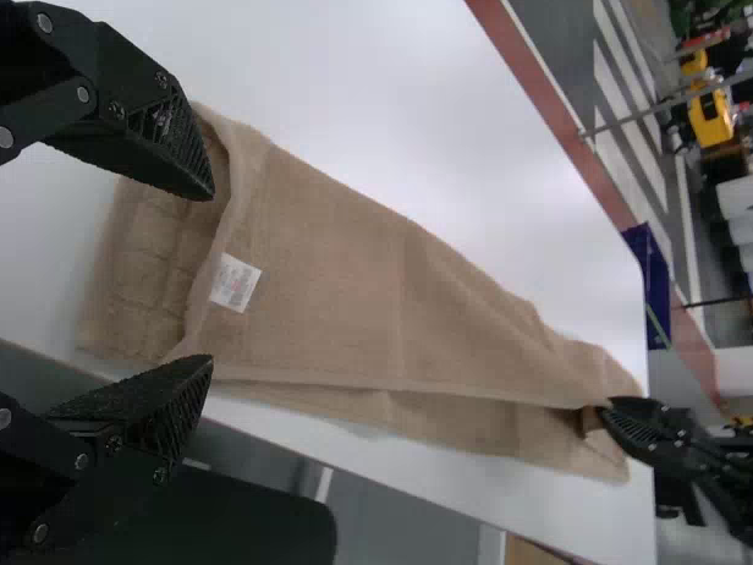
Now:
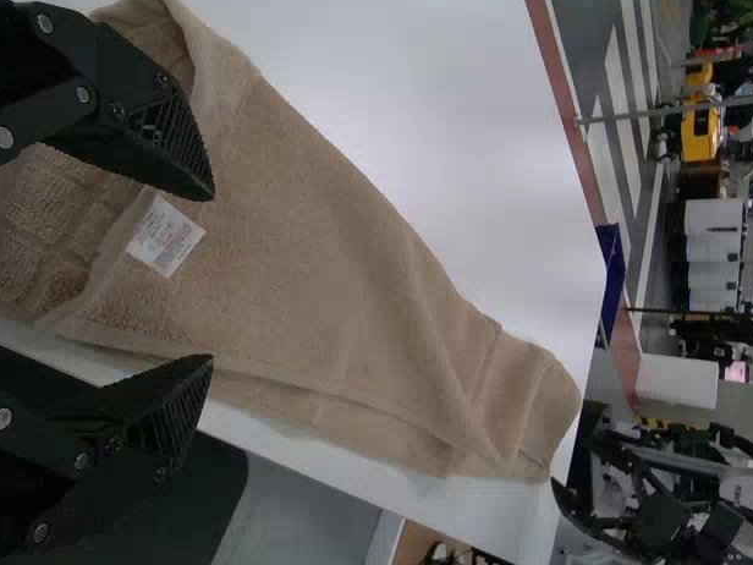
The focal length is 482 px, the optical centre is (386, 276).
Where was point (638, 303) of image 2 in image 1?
[695, 298]
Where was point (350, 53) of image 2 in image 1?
[348, 115]
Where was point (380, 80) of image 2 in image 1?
[377, 131]
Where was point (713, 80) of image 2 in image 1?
[709, 64]
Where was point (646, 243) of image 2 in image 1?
[685, 236]
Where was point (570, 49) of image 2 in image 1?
[557, 71]
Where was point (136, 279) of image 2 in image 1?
[217, 315]
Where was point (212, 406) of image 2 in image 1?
[291, 417]
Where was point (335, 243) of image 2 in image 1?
[367, 269]
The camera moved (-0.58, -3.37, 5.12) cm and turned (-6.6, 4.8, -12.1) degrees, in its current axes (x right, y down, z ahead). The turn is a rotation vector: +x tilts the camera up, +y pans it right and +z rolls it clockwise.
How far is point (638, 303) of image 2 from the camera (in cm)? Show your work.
Match in image 1: (695, 298)
Lens distortion: small
With the camera's turn undone = (695, 298) rotated by (6.6, -4.8, 12.1) degrees = (634, 300)
Disparity in x = 634 − 638 = -4 px, too small to triangulate
Depth by eye ≈ 619.0 cm
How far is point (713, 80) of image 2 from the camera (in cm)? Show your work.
Match in image 1: (709, 64)
Lens distortion: small
With the camera's turn undone = (709, 64) rotated by (6.6, -4.8, 12.1) degrees = (710, 78)
Disparity in x = 710 − 713 = -3 px, too small to triangulate
Depth by eye ≈ 779.7 cm
